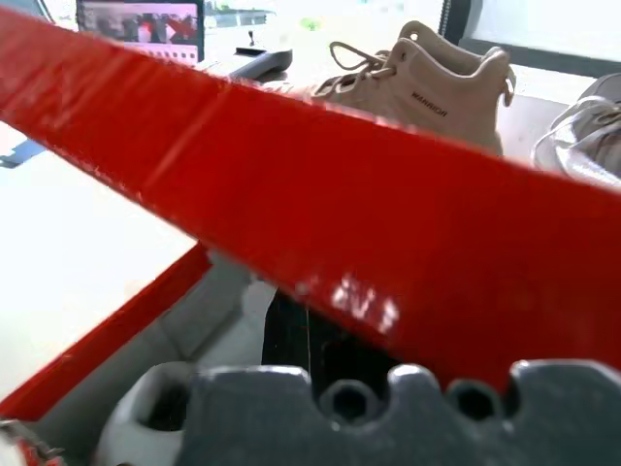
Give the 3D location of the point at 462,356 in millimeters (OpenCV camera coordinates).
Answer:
(27, 22, 66)

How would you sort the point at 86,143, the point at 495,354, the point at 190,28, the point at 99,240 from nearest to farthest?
the point at 495,354 < the point at 86,143 < the point at 99,240 < the point at 190,28

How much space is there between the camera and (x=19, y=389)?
0.567ft

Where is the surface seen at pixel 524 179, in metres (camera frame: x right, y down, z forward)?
(0.040, -0.010, 0.069)

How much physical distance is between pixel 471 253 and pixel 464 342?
16 millimetres

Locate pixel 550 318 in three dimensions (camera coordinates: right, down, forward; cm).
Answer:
(4.2, 1.5, 6.4)

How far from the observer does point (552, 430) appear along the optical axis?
44 mm

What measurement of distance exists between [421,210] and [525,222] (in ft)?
0.059

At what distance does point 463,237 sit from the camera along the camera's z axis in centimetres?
7.1

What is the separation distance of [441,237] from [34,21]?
0.159m

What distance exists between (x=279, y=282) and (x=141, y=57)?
0.264ft

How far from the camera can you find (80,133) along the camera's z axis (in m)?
0.119

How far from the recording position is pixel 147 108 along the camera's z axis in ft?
0.342

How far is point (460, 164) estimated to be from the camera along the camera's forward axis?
73 mm

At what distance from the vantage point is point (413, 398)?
49 millimetres

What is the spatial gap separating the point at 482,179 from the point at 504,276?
0.018 meters

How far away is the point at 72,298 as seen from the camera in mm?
308

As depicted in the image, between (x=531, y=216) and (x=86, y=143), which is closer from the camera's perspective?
(x=531, y=216)

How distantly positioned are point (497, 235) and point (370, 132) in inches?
1.28

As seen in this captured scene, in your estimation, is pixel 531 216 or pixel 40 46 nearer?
pixel 531 216

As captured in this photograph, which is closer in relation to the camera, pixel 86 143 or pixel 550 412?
pixel 550 412

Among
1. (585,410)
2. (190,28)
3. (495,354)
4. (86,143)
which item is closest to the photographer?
(585,410)

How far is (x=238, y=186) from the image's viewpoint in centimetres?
8.9
